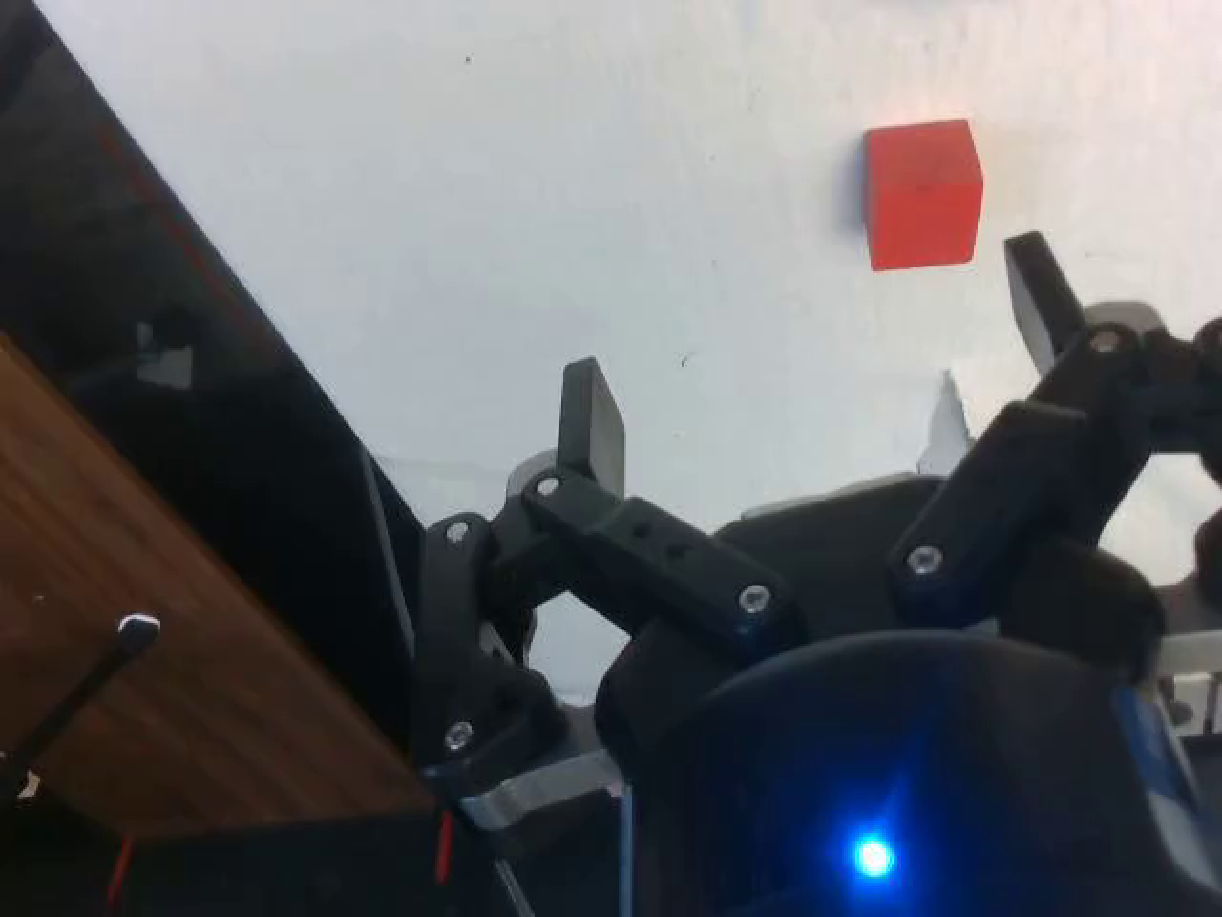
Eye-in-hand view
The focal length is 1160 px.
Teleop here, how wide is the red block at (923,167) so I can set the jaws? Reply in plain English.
That'd be about 5.1 centimetres.
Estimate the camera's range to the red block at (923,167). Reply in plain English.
I'd say 55.1 centimetres.
